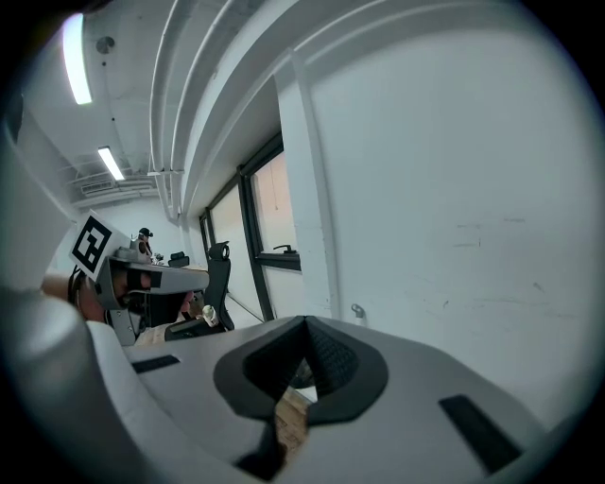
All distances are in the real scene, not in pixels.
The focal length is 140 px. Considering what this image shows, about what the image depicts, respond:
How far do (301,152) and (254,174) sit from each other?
0.965m

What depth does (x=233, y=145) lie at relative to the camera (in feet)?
2.757

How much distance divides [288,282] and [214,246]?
0.781 m

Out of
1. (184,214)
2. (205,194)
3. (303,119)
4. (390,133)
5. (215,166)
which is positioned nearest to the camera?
(390,133)

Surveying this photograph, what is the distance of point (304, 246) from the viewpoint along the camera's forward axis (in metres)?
0.439

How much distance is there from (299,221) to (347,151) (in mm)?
243

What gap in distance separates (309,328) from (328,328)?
16mm

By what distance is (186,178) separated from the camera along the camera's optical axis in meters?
1.494

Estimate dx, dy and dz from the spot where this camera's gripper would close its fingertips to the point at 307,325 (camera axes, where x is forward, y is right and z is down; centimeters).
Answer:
(-1.0, 0.9, 0.6)

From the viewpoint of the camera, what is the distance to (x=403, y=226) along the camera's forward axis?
283 mm

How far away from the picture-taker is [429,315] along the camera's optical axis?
25.9 cm

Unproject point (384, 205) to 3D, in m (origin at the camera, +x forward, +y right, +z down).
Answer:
(0.303, 0.187, -0.094)

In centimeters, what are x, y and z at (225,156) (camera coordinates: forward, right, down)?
(95.9, -64.3, -72.6)

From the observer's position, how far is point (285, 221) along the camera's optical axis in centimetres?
101.8

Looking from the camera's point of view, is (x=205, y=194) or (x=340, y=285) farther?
(x=205, y=194)

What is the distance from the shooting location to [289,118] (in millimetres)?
378

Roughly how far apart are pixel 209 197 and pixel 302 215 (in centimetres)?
214.8

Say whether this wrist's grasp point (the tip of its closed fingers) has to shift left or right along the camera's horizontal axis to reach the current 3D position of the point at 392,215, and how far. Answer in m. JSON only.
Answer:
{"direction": "right", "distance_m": 0.209}

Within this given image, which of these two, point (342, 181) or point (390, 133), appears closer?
point (390, 133)

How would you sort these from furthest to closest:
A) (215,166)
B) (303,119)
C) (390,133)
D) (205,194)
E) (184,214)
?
1. (184,214)
2. (205,194)
3. (215,166)
4. (303,119)
5. (390,133)

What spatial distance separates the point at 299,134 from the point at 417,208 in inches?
15.04

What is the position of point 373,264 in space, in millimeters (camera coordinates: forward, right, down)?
(346, 179, 48)

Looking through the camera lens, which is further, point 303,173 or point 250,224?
point 250,224

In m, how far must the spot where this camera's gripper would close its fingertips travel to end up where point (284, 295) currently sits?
1.169

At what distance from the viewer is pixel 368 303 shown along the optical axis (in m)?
0.373

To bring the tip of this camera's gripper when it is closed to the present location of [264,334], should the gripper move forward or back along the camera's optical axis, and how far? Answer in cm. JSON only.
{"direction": "back", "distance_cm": 3.1}

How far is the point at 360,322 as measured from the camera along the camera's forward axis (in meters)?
0.396
